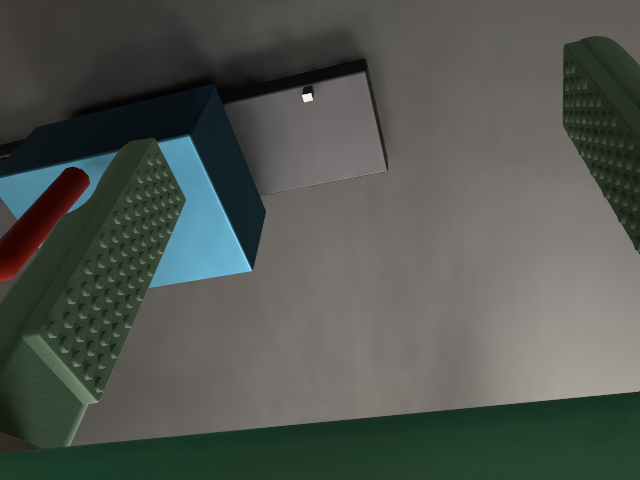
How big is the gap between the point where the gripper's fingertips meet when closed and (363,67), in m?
0.229

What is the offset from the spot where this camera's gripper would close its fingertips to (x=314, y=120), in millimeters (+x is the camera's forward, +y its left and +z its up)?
(233, 12, 54)

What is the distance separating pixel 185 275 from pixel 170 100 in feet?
0.392

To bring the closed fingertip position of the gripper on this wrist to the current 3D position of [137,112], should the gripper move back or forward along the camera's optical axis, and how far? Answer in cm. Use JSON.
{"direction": "forward", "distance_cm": 21.5}

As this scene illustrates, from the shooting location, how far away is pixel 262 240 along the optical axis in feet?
1.566

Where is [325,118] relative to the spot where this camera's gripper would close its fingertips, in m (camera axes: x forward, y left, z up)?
(0.231, 0.005, 0.055)

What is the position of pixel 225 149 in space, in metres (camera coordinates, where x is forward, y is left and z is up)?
(0.361, 0.063, 0.060)

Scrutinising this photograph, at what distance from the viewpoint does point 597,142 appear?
11.3 centimetres

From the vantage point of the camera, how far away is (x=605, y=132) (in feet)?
0.352

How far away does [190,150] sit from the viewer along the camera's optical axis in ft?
1.036

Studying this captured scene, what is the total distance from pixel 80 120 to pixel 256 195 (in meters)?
0.132

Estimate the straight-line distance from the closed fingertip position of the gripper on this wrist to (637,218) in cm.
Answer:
7.1

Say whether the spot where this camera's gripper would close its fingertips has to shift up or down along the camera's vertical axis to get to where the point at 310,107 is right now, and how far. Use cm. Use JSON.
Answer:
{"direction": "up", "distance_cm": 6.2}

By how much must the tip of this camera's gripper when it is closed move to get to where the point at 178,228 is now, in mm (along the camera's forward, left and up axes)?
(211, 101, -21)

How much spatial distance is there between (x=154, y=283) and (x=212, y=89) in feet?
0.466

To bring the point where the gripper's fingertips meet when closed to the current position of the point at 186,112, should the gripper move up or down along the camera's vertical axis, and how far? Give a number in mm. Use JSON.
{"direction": "up", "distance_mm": 50}

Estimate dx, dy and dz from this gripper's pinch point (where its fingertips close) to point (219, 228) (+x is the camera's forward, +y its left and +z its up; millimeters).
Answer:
(209, 74, -21)

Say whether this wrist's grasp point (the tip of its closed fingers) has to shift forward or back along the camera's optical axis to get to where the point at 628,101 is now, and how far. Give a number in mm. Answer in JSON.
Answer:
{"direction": "back", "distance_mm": 43}

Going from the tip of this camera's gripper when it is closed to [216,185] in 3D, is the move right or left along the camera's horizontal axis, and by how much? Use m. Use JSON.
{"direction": "left", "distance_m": 0.072}

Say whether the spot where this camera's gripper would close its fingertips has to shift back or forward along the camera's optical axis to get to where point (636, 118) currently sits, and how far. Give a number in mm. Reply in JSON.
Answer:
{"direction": "back", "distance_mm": 48}
